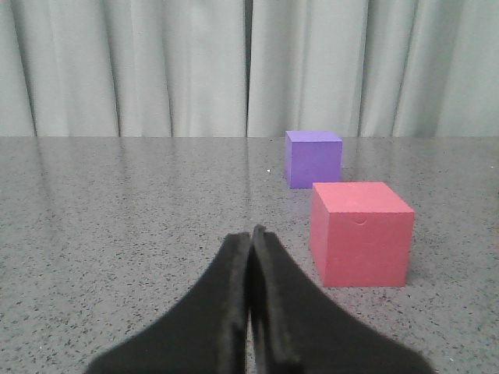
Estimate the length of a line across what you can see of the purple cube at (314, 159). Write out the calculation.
Actual span ≈ 7.0 cm
Edges: (284, 159), (341, 159)
Apparent span = 341 − 284 = 57 px
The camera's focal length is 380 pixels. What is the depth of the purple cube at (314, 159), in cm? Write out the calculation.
Depth = focal length × actual span / apparent span = 380 × 7.0 / 57 = 46.7 cm
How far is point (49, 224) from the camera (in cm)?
38.2
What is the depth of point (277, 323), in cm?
6.6
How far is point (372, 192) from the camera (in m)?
0.303
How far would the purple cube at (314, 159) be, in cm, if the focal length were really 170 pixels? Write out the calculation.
Depth = focal length × actual span / apparent span = 170 × 7.0 / 57 = 20.9 cm
